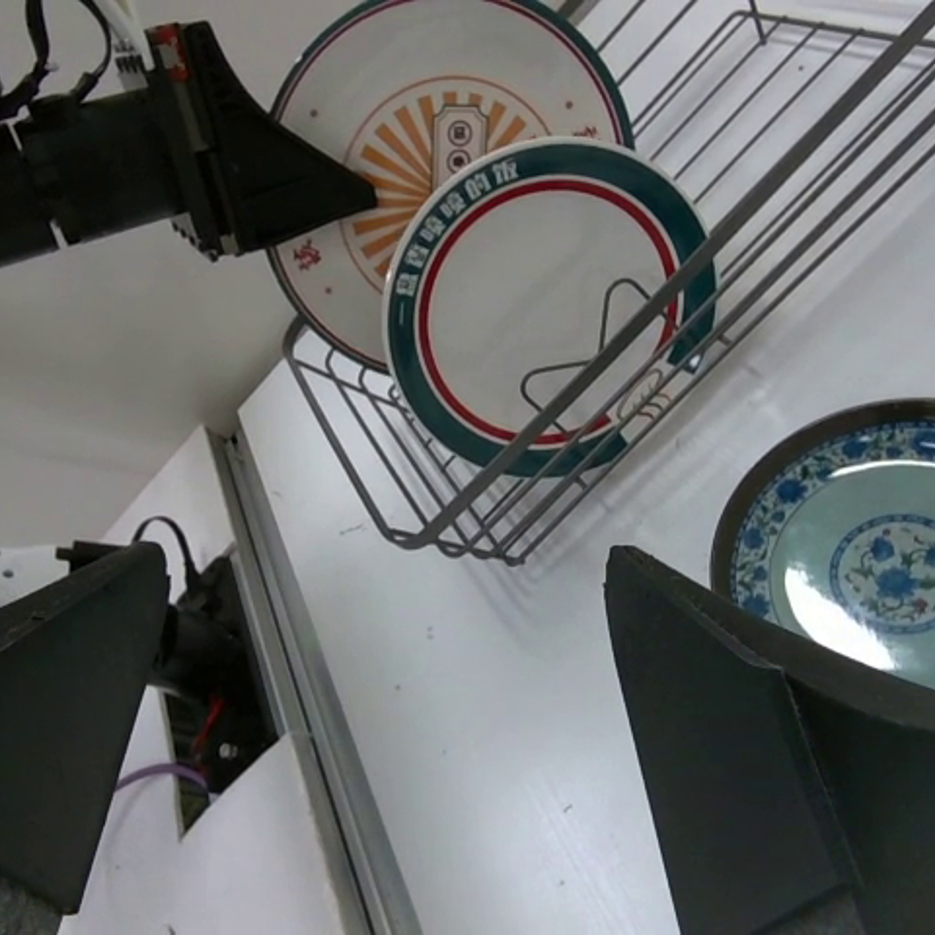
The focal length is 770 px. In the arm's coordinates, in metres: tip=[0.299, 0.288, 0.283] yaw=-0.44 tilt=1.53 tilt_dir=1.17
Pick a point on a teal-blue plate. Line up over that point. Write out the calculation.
Teal-blue plate: pixel (869, 536)
Where the gripper would land: (807, 808)
Offset right in the image ≈ 0.059 m
Offset up in the image ≈ 0.104 m
Image right, in the arm's axes = (cos(yaw), sin(yaw)) = (cos(-0.44), sin(-0.44)) = (0.905, -0.426)
Image up, in the arm's axes = (-sin(yaw), cos(yaw)) = (0.426, 0.905)
Move = offset right × image right + offset up × image up = 0.059 × (0.905, -0.426) + 0.104 × (0.426, 0.905) = (0.098, 0.069) m
Target = tip + move = (0.299, 0.288) + (0.098, 0.069) = (0.397, 0.357) m
Length of the move = √(0.098² + 0.069²) = 0.120 m
Lined up already (within 0.02 m)? 0.120 ≥ 0.02, so no
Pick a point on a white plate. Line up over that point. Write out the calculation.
White plate: pixel (410, 88)
Where the gripper would land: (807, 808)
Offset right in the image ≈ -0.033 m
Offset up in the image ≈ 0.292 m
Image right, in the arm's axes = (cos(yaw), sin(yaw)) = (cos(-0.44), sin(-0.44)) = (0.905, -0.426)
Image up, in the arm's axes = (-sin(yaw), cos(yaw)) = (0.426, 0.905)
Move = offset right × image right + offset up × image up = -0.033 × (0.905, -0.426) + 0.292 × (0.426, 0.905) = (0.095, 0.278) m
Target = tip + move = (0.299, 0.288) + (0.095, 0.278) = (0.394, 0.566) m
Length of the move = √(0.095² + 0.278²) = 0.294 m
Lined up already (within 0.02 m)? 0.294 ≥ 0.02, so no
